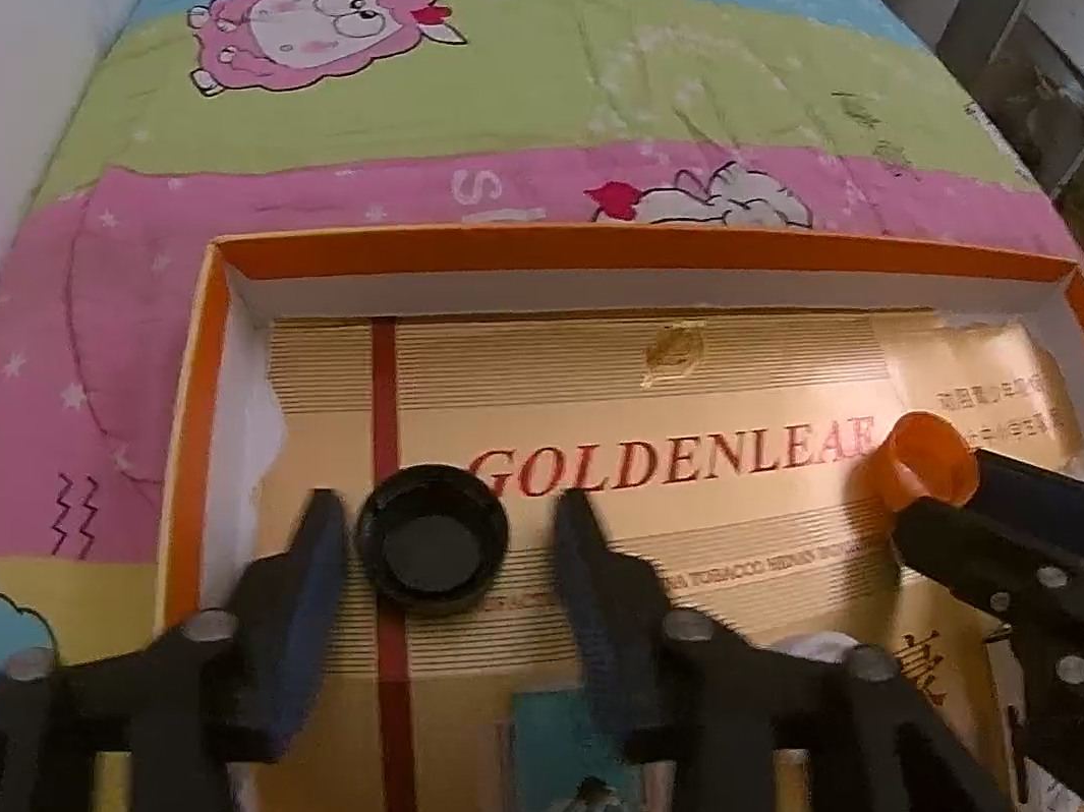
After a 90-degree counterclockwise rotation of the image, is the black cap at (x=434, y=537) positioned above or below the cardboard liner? Below
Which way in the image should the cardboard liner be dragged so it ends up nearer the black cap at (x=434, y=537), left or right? Left
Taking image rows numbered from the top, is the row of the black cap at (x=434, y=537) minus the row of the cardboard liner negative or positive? Positive
